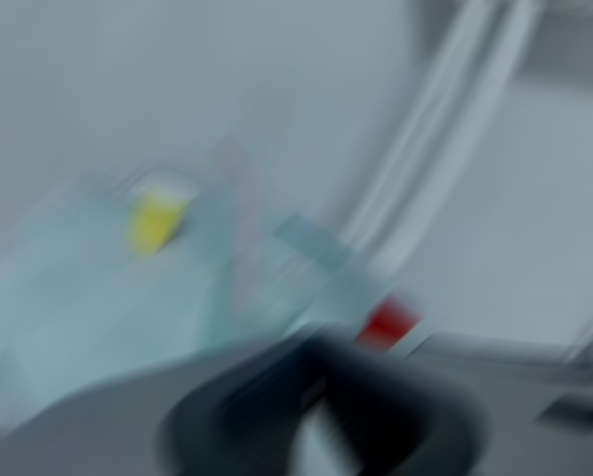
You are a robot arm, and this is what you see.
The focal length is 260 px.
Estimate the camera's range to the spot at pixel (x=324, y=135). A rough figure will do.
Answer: about 0.96 meters
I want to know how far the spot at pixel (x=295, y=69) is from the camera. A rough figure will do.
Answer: about 0.78 meters
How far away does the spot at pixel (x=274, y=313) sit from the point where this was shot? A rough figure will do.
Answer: about 0.23 meters
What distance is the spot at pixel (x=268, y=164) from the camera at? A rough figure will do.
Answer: about 0.93 meters
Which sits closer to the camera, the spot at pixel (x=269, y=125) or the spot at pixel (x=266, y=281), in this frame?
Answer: the spot at pixel (x=266, y=281)
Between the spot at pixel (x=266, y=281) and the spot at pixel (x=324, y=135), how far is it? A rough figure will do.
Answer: about 0.86 meters
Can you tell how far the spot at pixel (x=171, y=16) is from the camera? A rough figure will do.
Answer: about 0.54 meters
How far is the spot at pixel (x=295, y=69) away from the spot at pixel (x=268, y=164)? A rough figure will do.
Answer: about 0.35 meters
